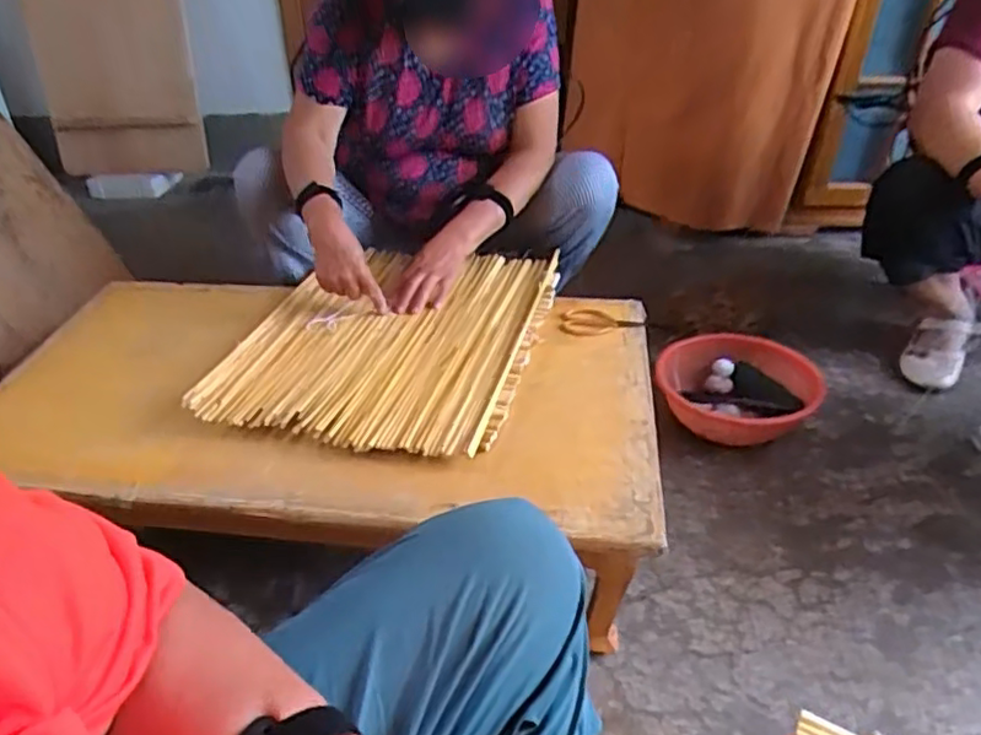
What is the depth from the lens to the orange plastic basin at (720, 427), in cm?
134.7
